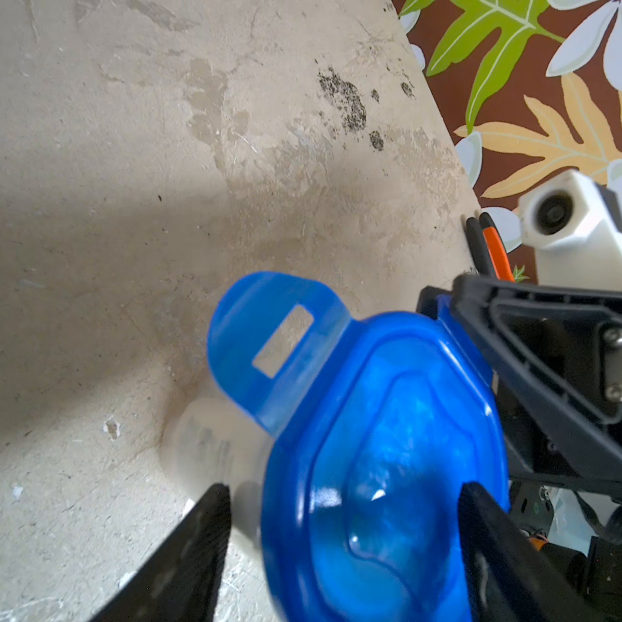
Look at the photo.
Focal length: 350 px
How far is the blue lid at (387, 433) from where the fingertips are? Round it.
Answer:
Roughly 0.02 meters.
